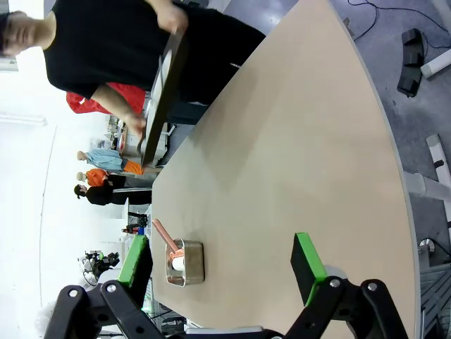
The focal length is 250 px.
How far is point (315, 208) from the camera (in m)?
0.32
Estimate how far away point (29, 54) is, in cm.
303.7
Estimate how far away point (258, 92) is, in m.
0.48
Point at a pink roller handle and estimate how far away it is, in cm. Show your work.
Position in the image: (156, 222)
Edges: (153, 219), (176, 251)
Size in the image = sqrt((176 - 153)^2 + (251 - 219)^2) = 39 px
Actual size ≈ 10.9 cm
Depth = focal length * actual size / size in the image = 250 * 10.9 / 39 = 69.9 cm
